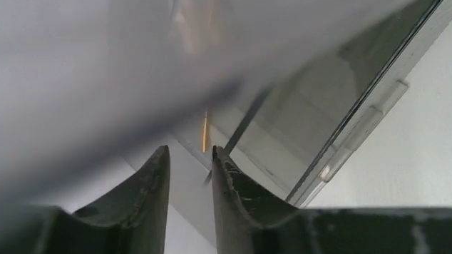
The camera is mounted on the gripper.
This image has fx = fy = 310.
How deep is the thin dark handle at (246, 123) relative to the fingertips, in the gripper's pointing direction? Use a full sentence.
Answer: In the gripper's forward direction, the gap from the tips to the thin dark handle at (246, 123) measures 12.3 cm.
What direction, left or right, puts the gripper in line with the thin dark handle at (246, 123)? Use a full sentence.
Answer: Measured against the claw, the thin dark handle at (246, 123) lies right.
